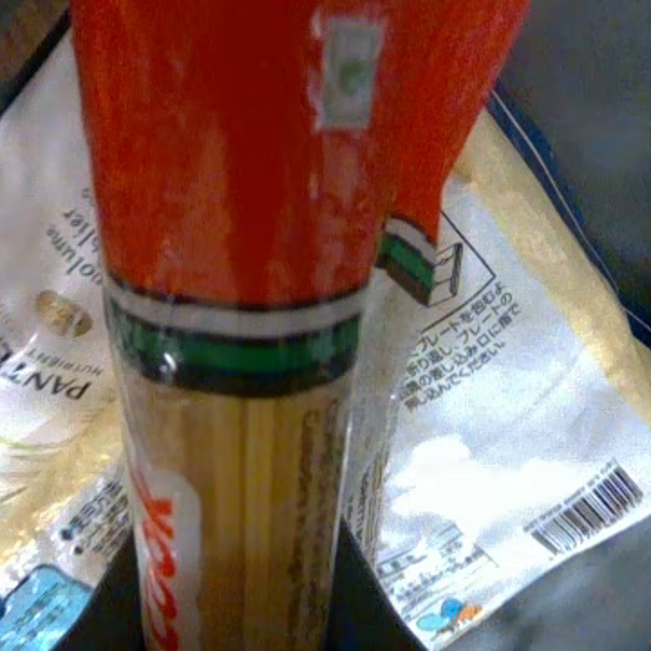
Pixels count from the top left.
### What distance is the barcode from the camera at in mm? Digits only.
137

### Longest side of the barcode — how long in mm? Digits only.
25

